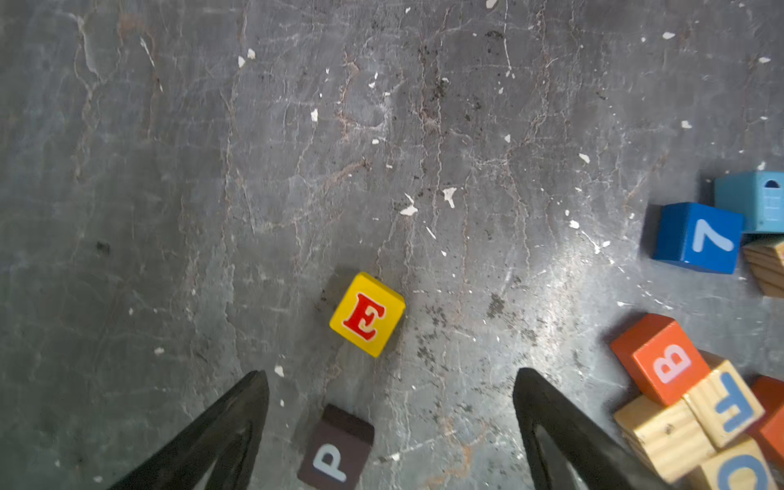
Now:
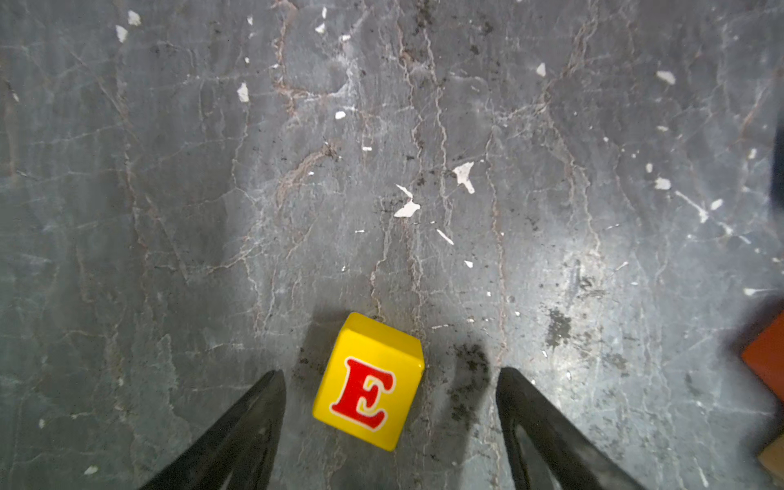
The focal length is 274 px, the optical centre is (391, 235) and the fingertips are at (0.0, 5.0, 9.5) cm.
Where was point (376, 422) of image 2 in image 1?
[369, 336]
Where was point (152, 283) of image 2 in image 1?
[229, 228]
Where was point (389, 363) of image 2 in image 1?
[383, 301]
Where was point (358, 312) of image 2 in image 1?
[365, 272]
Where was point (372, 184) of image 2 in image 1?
[389, 190]
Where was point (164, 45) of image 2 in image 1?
[268, 74]
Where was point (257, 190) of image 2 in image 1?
[312, 179]
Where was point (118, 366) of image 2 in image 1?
[194, 280]
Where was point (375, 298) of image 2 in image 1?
[378, 265]
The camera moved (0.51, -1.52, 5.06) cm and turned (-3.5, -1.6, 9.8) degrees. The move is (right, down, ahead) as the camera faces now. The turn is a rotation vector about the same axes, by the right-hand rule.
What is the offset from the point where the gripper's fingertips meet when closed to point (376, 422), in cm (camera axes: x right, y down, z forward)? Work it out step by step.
In image 1: (369, 336)
Lens distortion: small
With the camera's turn undone = (369, 336) rotated by (3.5, 1.6, -9.8) degrees = (393, 319)
Shift in y = 319 - 422 = -103 px
Pixels from centre = 319 - 235 = 84 px
Depth = (focal length * move down - pixels from centre * move ahead) / shift = (274 * (-1.52) - 84 * 5.06) / (-103) = (-416.48 - 425.04) / (-103) = -841.52 / (-103) = 8.2 cm
Right of the camera ~ -0.4 cm
Down from the camera ~ 5.2 cm
Offset = (right, down, depth) - fingertips = (-0.4, 5.2, 8.2) - (0.0, 5.0, 9.5) = (-0.4, 0.2, -1.3) cm
Would closing now pinch that exact spot? yes
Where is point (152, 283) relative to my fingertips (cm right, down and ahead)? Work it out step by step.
In image 1: (229, 228)
Lens distortion: small
With the camera's turn undone = (229, 228) rotated by (3.5, 1.6, -9.8) degrees = (239, 238)
Shift in x = 239 - 152 = 87 px
Pixels from centre = 239 - 391 = -152 px
Depth = (focal length * move right - pixels from centre * move ahead) / shift = (274 * 0.51 - (-152) * 5.06) / 87 = (139.74 - (-769.12)) / 87 = 908.86 / 87 = 10.4 cm
Right of the camera = (x - centre x) * depth / focal length = (152 - 391) * 10.4 / 274 = -9.1 cm
Down from the camera = (y - centre y) * depth / focal length = (283 - 235) * 10.4 / 274 = 1.8 cm
Offset = (right, down, depth) - fingertips = (-9.1, 1.8, 10.4) - (0.0, 5.0, 9.5) = (-9.1, -3.2, 0.9) cm
Would closing now pinch that exact spot? no
